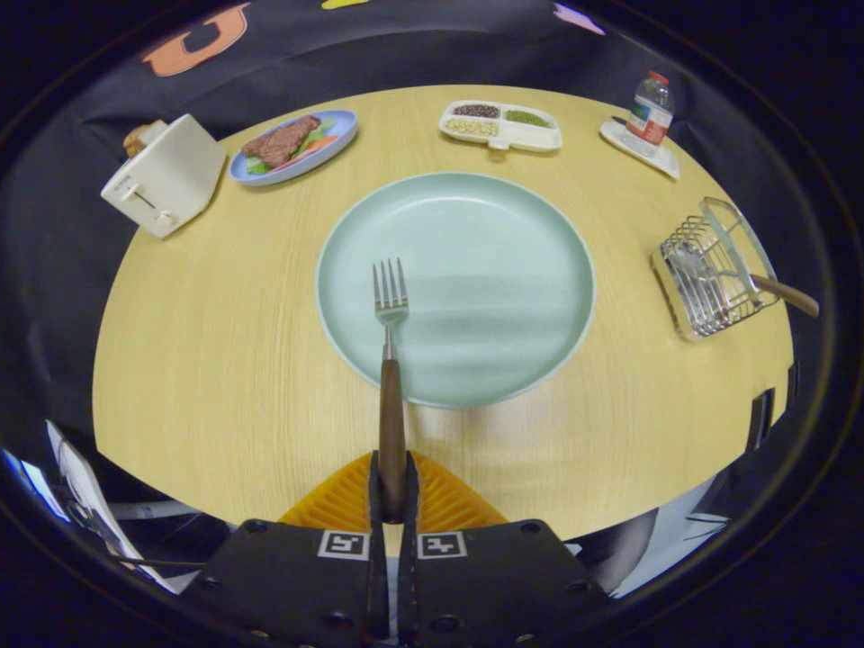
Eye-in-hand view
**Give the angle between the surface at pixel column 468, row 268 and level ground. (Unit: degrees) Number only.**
2

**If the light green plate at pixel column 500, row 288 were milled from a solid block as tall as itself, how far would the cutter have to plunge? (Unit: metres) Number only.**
0.02

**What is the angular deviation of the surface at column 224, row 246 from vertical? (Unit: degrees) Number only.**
90

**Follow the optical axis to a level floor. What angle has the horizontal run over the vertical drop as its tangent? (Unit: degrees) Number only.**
20

